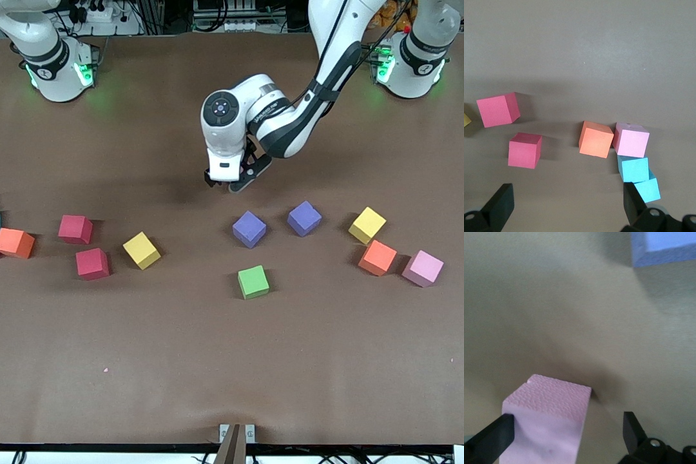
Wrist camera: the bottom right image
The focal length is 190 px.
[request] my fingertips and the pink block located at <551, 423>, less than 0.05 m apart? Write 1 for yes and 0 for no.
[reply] 1
